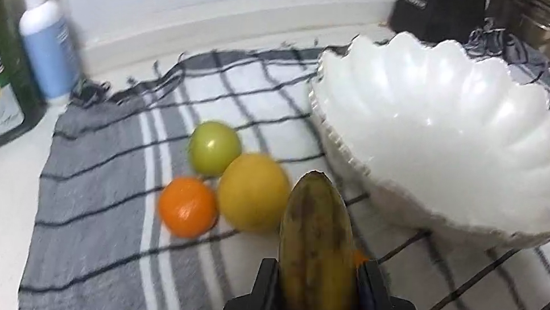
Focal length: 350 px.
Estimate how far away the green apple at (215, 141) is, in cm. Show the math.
Actual size ≈ 4.7 cm
Edges: (192, 168), (230, 126)
Size in pixels = √((230 − 192)² + (168 − 126)²) = 57 px
Depth = focal length × actual size / size in pixels = 350 × 4.7 / 57 = 28.9 cm
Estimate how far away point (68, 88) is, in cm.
34.8
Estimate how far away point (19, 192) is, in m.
0.262
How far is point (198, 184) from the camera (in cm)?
24.8
